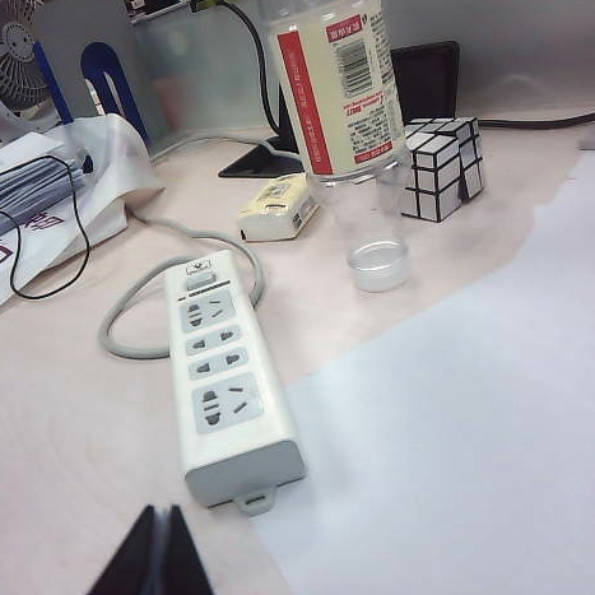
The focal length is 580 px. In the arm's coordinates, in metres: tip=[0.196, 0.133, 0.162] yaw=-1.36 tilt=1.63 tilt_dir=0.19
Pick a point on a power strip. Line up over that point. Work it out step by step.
Power strip: at (222, 375)
Spot straight below the gripper: below the picture
Error right in the picture ≈ -0.027 m
Error up in the picture ≈ 0.187 m
Picture right, in the arm's axes = (cos(yaw), sin(yaw)) = (cos(-1.36), sin(-1.36)) = (0.209, -0.978)
Picture up, in the arm's axes = (-sin(yaw), cos(yaw)) = (0.978, 0.209)
Move = error right × picture right + error up × picture up = -0.027 × (0.209, -0.978) + 0.187 × (0.978, 0.209) = (0.177, 0.065) m
Target = tip + move = (0.196, 0.133) + (0.177, 0.065) = (0.373, 0.198) m
Distance to move = √(0.177² + 0.065²) = 0.189 m
Lined up to begin with (within 0.02 m)? 0.189 ≥ 0.02, so no
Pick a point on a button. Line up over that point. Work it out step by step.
Button: at (200, 277)
Spot straight below the gripper: below the picture
Error right in the picture ≈ -0.041 m
Error up in the picture ≈ 0.293 m
Picture right, in the arm's axes = (cos(yaw), sin(yaw)) = (cos(-1.36), sin(-1.36)) = (0.209, -0.978)
Picture up, in the arm's axes = (-sin(yaw), cos(yaw)) = (0.978, 0.209)
Move = error right × picture right + error up × picture up = -0.041 × (0.209, -0.978) + 0.293 × (0.978, 0.209) = (0.278, 0.101) m
Target = tip + move = (0.196, 0.133) + (0.278, 0.101) = (0.474, 0.234) m
Distance to move = √(0.278² + 0.101²) = 0.296 m
Lined up to begin with (within 0.02 m)? 0.296 ≥ 0.02, so no
